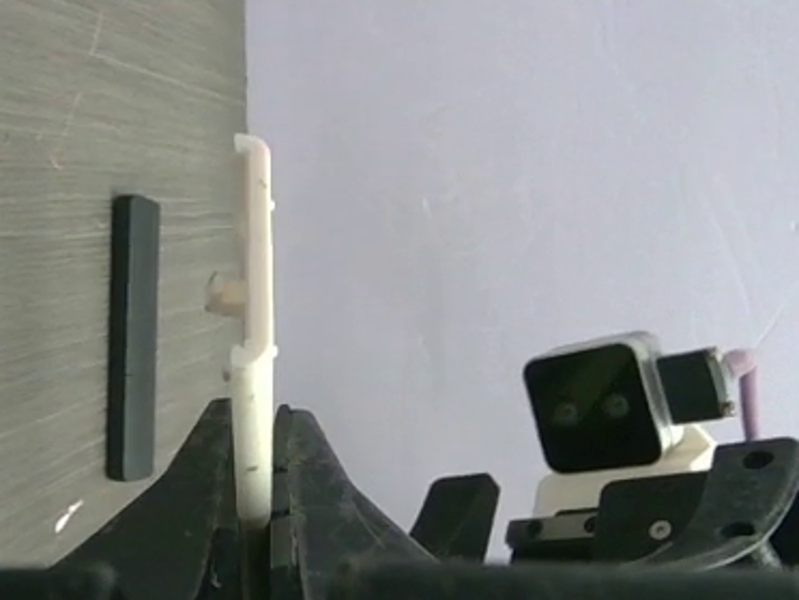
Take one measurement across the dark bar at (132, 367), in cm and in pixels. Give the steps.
Actual size ≈ 15.1 cm
Opposite edges: (129, 480), (137, 197)
Apparent size = √((137 - 129)² + (480 - 197)²) = 283 px
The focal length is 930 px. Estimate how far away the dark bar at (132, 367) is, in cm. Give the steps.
Depth = focal length · actual size / apparent size = 930 · 15.1 / 283 = 49.6 cm
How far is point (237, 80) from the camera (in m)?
0.676
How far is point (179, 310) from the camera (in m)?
0.579
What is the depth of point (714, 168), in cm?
64.4
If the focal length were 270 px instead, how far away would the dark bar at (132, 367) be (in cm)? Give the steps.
Depth = focal length · actual size / apparent size = 270 · 15.1 / 283 = 14.4 cm
